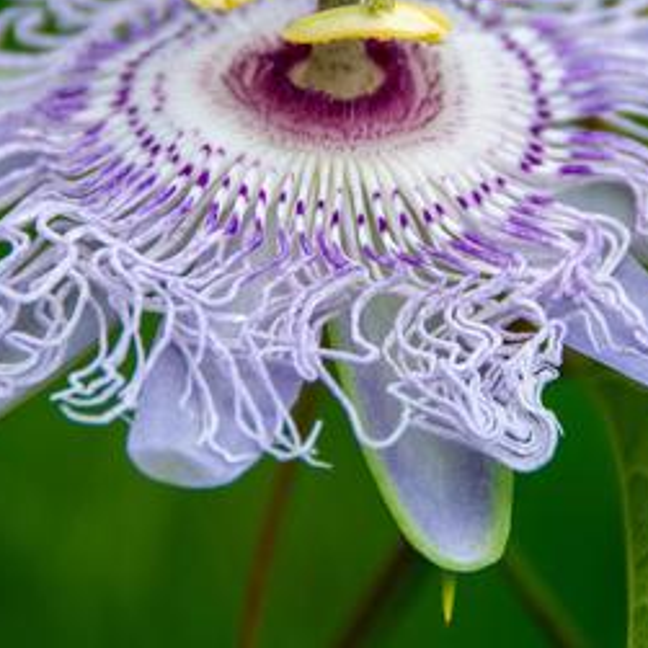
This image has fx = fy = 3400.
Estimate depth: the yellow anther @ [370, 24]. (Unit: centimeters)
21

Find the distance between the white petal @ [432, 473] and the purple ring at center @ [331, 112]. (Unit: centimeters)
4

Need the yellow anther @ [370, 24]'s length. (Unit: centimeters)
1

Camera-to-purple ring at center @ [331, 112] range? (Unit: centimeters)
23

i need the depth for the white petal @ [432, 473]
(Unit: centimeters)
20

